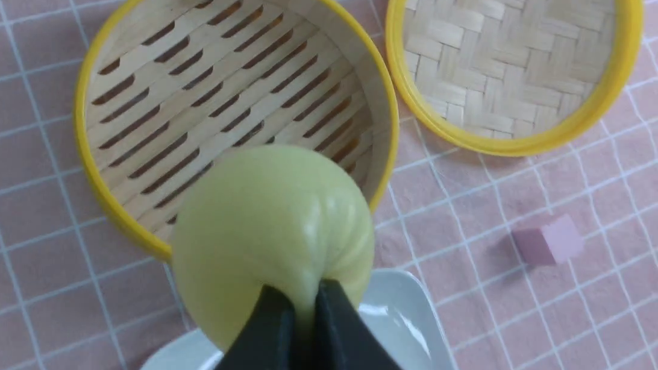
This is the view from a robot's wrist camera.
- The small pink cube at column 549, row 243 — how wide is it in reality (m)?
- Something like 0.033 m.
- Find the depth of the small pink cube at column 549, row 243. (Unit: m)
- Roughly 0.441 m.
